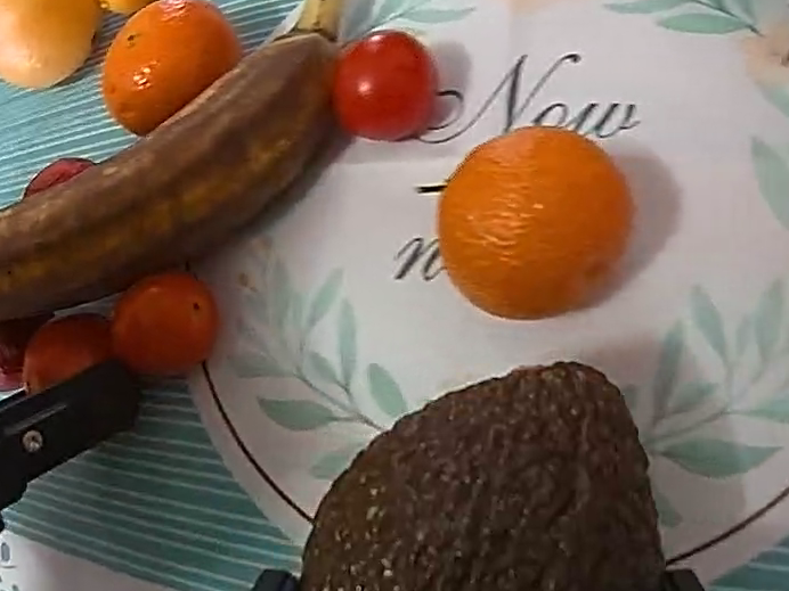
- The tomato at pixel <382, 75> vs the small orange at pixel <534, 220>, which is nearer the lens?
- The small orange is nearer.
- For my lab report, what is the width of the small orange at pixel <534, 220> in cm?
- 3.7 centimeters
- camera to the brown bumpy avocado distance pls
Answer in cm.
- Approximately 9.7 centimeters.
